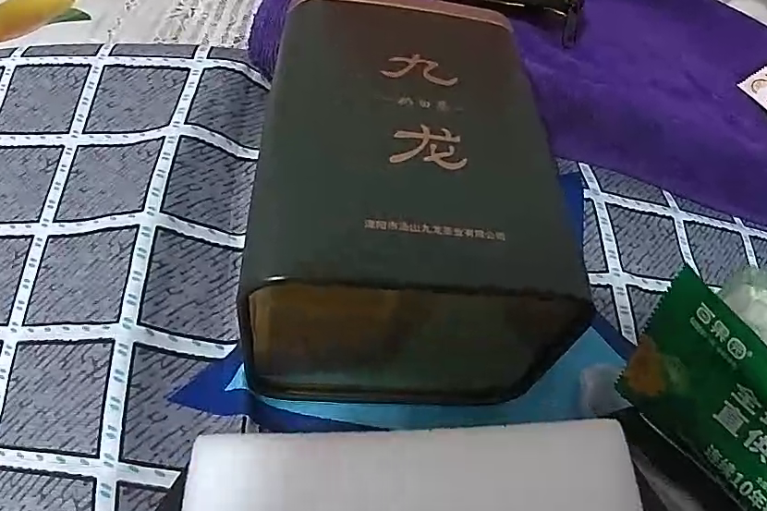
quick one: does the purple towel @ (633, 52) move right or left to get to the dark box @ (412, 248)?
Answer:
left
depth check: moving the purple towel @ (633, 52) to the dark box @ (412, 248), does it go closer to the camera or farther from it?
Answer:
closer
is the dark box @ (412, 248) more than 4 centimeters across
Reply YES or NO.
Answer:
YES
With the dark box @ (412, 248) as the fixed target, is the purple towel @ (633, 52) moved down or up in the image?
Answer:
down
